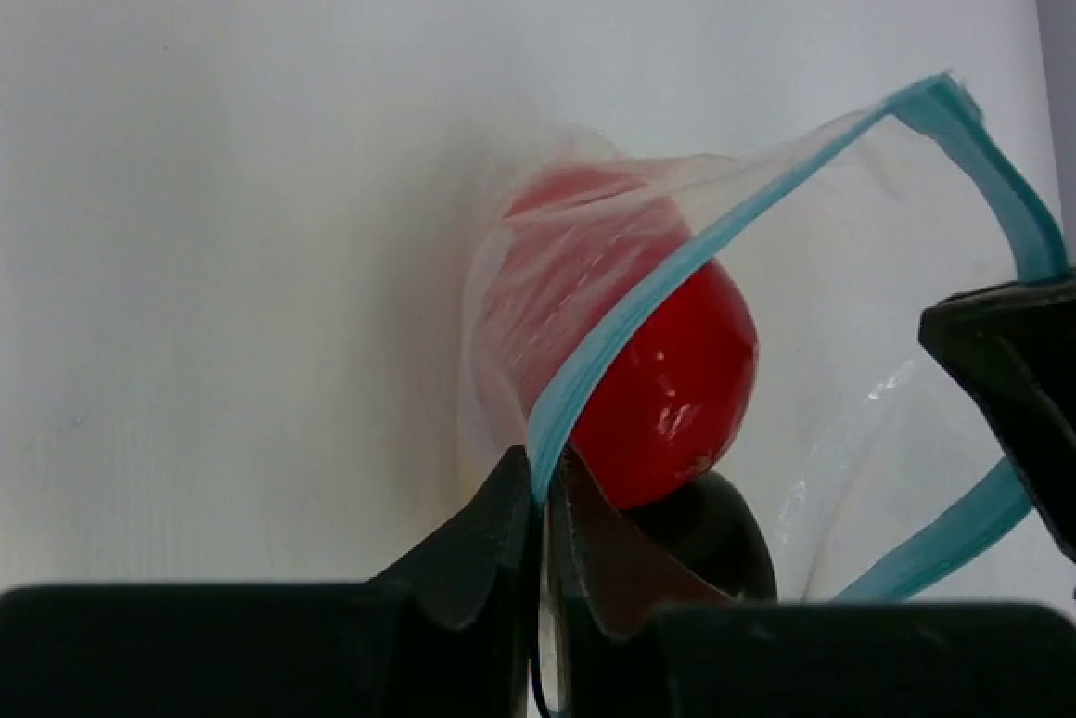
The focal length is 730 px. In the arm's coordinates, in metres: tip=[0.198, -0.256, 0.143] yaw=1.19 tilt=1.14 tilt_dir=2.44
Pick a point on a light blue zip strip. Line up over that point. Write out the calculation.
Light blue zip strip: at (1032, 243)
Going straight down, the gripper lands at: (338, 476)
Gap right in the picture: about 0.093 m
Gap up in the picture: about 0.048 m
Picture right, in the arm's axes = (cos(yaw), sin(yaw)) = (cos(1.19), sin(1.19)) = (0.372, 0.928)
Picture up, in the arm's axes = (-sin(yaw), cos(yaw)) = (-0.928, 0.372)
Move = gap right * picture right + gap up * picture up = 0.093 * (0.372, 0.928) + 0.048 * (-0.928, 0.372) = (-0.010, 0.104) m
Goal = tip + move = (0.198, -0.256) + (-0.010, 0.104) = (0.188, -0.152) m
Length of the move = sqrt((-0.010)^2 + 0.104^2) = 0.104 m
Already lined up (within 0.02 m)? 0.104 >= 0.02, so no
